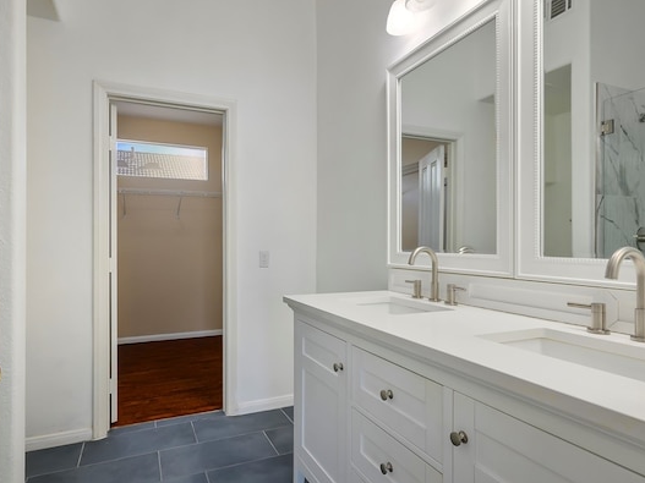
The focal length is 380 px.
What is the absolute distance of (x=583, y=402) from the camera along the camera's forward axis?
23.8 inches

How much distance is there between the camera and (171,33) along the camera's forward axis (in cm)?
232

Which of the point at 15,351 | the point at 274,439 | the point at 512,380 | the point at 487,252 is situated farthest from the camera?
the point at 274,439

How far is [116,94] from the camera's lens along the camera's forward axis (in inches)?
86.0

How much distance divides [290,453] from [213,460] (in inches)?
15.8

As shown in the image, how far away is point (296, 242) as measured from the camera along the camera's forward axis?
105 inches

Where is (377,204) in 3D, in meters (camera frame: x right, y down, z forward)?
(0.31, -0.21, 2.15)

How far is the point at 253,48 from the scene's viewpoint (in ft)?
8.37

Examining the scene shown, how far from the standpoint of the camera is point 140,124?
4011 millimetres

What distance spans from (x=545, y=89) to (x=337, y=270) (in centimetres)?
155

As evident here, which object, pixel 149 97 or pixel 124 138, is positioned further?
pixel 124 138

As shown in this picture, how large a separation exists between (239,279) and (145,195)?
7.44 feet

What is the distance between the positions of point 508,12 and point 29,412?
116 inches

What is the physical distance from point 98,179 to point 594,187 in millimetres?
2309

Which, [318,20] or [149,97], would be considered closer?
[149,97]

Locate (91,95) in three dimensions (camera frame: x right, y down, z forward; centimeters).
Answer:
(-133, -84, 212)

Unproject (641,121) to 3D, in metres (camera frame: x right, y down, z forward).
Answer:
(0.85, -0.32, 1.04)

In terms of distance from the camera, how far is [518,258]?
1.34 metres

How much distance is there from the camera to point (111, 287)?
2.26m

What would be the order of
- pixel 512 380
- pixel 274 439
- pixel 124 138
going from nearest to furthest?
pixel 512 380 < pixel 274 439 < pixel 124 138

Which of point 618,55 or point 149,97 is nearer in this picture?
point 618,55

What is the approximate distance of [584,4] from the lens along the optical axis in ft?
3.90

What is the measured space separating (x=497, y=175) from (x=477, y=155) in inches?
5.9
